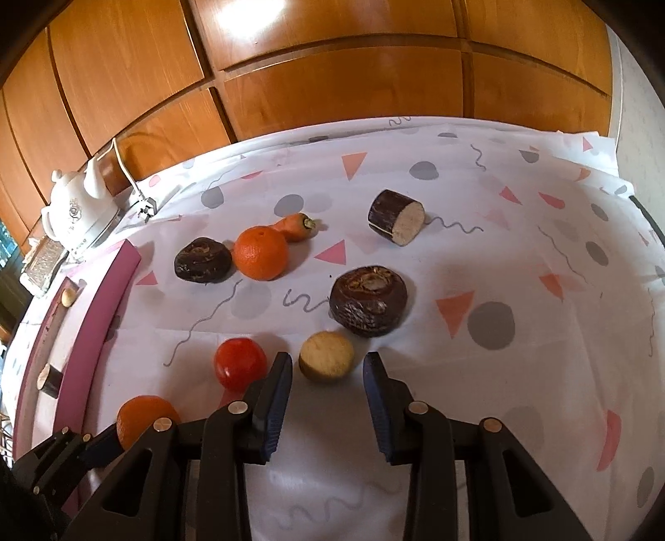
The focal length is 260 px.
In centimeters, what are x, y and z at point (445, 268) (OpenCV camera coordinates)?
(7.9, -1.5, 15.8)

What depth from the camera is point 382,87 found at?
28.0 centimetres

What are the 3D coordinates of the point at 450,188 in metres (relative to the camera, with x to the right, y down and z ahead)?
(0.118, -0.097, 0.208)

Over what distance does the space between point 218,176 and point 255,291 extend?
25.0cm

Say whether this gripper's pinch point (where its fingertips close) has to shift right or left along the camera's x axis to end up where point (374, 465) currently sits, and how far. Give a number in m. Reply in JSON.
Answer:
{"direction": "right", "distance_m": 0.020}

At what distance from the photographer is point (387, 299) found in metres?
0.129

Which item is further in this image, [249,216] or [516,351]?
[249,216]

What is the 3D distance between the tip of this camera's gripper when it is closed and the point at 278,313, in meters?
0.050

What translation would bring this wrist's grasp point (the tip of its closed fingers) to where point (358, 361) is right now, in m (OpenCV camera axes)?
(0.016, 0.000, 0.001)

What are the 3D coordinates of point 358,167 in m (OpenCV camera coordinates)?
(0.032, -0.121, 0.230)

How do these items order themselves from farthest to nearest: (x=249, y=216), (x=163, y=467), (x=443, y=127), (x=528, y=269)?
(x=443, y=127)
(x=249, y=216)
(x=528, y=269)
(x=163, y=467)

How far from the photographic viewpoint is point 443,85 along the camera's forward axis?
0.844 ft

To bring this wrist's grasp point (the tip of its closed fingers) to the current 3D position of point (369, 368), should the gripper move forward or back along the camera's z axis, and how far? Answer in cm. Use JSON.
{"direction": "back", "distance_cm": 2.4}

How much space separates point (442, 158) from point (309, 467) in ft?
0.901

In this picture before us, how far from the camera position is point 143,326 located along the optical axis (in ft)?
0.560

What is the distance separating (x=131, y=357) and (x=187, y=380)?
0.068 metres

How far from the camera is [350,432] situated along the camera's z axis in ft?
0.348

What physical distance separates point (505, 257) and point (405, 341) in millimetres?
102

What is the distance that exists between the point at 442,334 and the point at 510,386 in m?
0.049

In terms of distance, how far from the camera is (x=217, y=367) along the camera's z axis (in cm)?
12.0

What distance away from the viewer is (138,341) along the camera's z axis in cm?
16.1

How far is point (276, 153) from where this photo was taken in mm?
328

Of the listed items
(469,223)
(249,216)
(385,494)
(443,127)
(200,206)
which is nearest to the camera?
(385,494)

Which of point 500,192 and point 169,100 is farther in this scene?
point 169,100

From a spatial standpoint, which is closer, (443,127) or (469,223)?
(469,223)

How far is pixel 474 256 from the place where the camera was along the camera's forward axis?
0.158m

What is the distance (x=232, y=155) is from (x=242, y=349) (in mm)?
356
